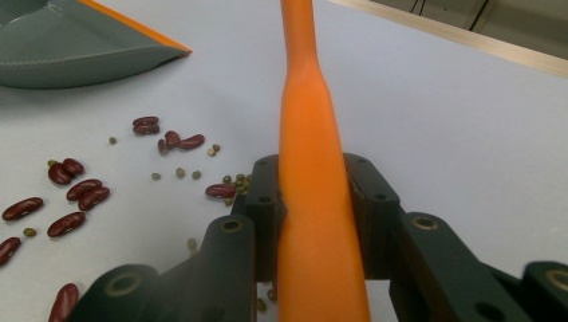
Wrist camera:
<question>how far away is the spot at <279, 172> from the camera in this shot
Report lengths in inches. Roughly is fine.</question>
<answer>It's 4 inches away.</answer>
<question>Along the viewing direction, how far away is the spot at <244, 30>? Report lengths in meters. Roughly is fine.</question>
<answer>0.30 meters or so.</answer>
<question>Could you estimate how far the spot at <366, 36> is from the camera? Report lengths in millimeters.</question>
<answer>Roughly 303 millimeters from the viewpoint.</answer>
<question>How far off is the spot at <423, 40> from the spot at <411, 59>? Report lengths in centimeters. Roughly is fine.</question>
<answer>Best guess: 5 centimeters.</answer>
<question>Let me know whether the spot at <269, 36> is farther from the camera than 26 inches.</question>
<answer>No</answer>
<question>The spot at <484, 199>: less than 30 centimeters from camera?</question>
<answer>Yes</answer>
